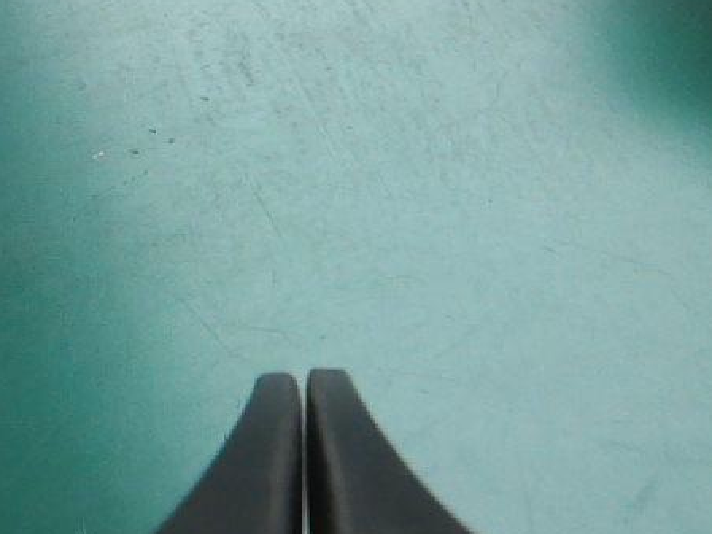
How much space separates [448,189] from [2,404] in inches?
7.81

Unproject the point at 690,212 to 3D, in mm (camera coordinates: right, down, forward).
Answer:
(141, -24, 347)

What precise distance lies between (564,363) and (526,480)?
4.9 cm

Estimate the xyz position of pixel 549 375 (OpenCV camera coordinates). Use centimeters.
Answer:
(7.2, 4.0, 30.5)

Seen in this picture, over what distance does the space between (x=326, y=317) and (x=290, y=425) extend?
0.21m

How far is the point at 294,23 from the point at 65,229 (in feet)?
0.51

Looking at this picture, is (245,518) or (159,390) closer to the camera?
(245,518)

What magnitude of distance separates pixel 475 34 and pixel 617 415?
0.20 m

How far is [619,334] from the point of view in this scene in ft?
1.04

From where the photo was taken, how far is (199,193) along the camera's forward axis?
333 mm

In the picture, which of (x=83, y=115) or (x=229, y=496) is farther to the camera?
(x=83, y=115)

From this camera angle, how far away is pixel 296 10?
393mm

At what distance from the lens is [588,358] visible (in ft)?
1.02

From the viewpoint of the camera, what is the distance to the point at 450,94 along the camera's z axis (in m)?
0.37

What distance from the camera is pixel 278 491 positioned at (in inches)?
3.31

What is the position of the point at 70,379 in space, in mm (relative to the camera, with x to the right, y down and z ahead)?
(-106, 42, 288)

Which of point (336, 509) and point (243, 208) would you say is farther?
point (243, 208)

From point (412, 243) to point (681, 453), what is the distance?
0.12 meters

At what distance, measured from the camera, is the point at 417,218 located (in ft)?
1.10

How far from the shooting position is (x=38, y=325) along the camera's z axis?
29.7 cm

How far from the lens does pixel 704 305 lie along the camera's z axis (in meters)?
0.33
